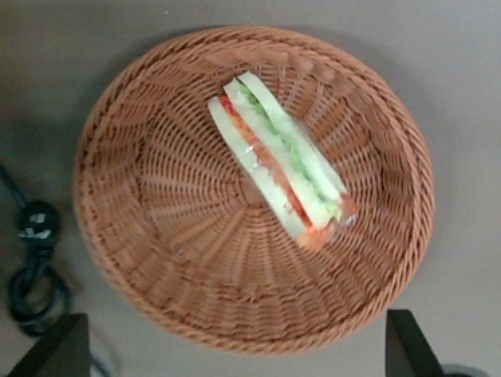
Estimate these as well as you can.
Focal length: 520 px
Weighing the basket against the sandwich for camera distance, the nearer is the sandwich.
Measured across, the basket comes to 29.0 centimetres.
